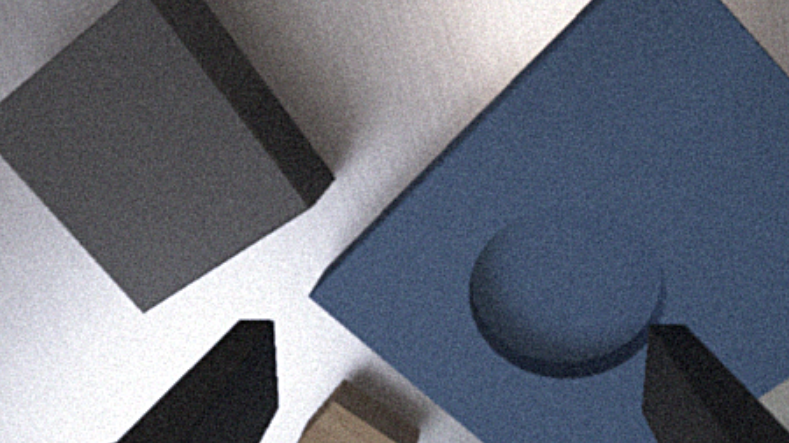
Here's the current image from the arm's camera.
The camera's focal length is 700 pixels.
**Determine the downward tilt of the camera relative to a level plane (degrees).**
65°

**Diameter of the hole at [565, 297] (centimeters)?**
5 cm

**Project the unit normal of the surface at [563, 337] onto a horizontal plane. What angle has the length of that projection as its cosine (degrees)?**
90°

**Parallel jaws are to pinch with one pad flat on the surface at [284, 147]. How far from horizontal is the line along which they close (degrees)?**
0°

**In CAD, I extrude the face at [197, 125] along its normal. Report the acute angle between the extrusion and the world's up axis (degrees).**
0°

